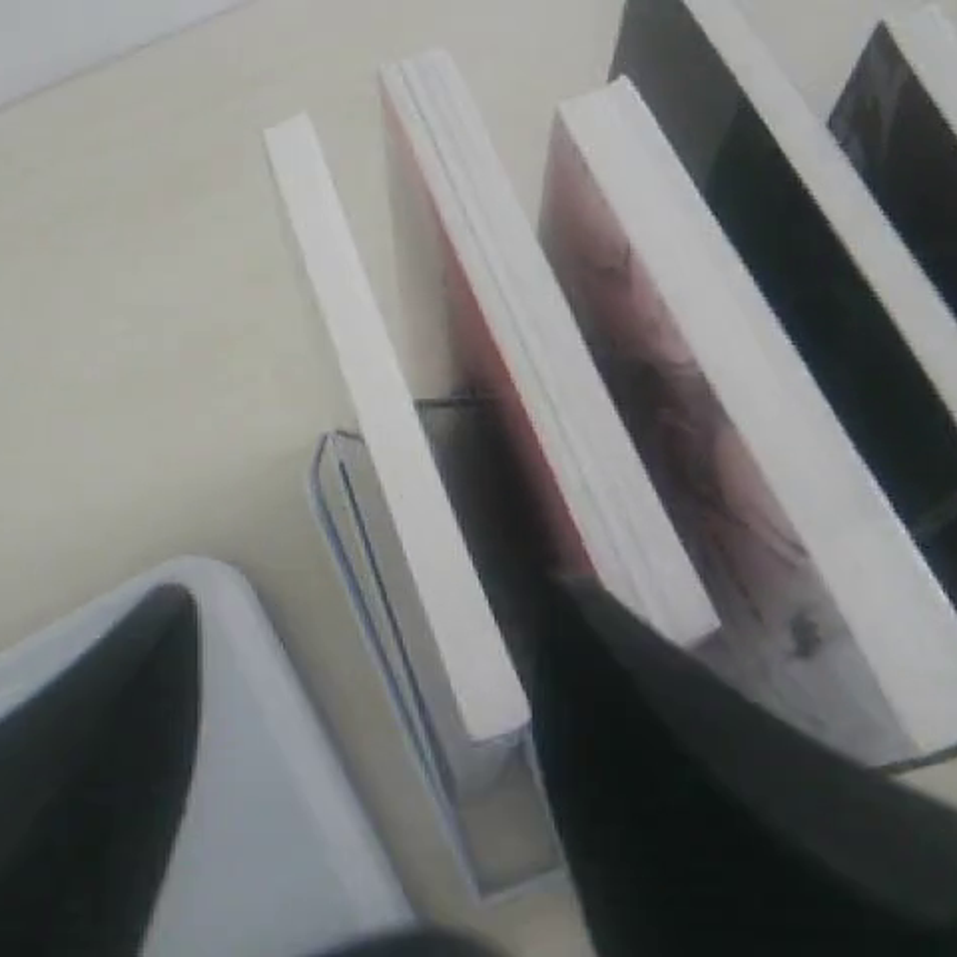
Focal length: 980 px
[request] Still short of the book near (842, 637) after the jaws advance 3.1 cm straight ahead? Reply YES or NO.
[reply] YES
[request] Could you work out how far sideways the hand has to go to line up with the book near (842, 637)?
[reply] Right 78 mm
